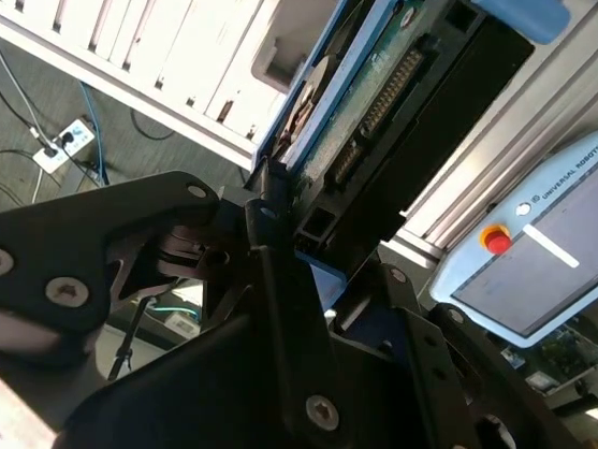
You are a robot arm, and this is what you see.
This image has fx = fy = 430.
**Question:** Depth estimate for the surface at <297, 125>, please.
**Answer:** Approx. 6.8 inches

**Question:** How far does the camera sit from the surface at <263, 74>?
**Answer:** Approx. 18.6 inches

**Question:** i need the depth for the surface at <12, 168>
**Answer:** Approx. 56.5 inches

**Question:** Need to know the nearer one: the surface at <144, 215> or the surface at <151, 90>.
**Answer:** The surface at <144, 215>

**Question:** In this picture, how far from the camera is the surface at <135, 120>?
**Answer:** Approx. 53.6 inches

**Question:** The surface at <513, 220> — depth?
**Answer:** Approx. 21.6 inches

